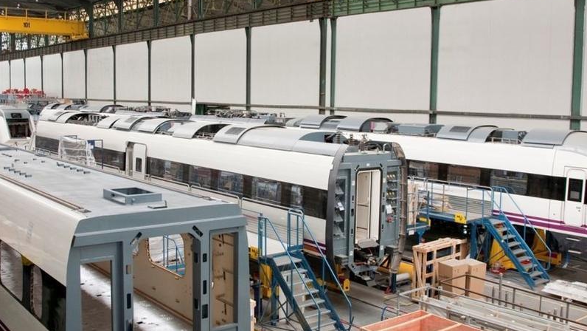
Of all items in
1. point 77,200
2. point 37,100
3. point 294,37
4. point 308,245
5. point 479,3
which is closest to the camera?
point 77,200

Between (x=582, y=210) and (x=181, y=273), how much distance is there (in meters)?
11.5

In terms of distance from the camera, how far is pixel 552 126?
2071cm

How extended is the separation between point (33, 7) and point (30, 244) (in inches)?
1932

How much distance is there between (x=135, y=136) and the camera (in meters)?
19.9

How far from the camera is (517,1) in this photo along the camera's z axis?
69.7 feet

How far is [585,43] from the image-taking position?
19.7 metres

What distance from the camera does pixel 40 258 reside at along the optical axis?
262 inches

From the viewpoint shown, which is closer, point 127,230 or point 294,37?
point 127,230

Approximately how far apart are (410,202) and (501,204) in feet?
8.74

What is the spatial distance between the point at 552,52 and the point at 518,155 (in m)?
5.06

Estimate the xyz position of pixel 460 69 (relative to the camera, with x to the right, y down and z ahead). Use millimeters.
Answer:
(5762, -3328, 22967)

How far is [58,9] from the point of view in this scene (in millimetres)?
51435

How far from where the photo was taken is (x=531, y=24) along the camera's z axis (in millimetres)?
20923

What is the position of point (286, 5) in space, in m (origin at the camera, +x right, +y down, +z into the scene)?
(-0.33, -7.14, 29.35)

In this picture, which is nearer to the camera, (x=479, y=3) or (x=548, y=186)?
(x=548, y=186)

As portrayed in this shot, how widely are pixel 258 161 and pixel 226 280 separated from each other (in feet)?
26.9

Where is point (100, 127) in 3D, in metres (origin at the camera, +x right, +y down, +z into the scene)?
(-6.58, -1.30, 22.07)

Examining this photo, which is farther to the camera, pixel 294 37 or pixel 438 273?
pixel 294 37

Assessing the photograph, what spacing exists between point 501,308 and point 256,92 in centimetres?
2117

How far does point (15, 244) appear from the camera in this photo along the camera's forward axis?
7.47 meters

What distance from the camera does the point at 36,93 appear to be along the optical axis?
51319 mm

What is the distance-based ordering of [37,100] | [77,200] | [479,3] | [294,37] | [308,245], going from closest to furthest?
[77,200] < [308,245] < [479,3] < [294,37] < [37,100]
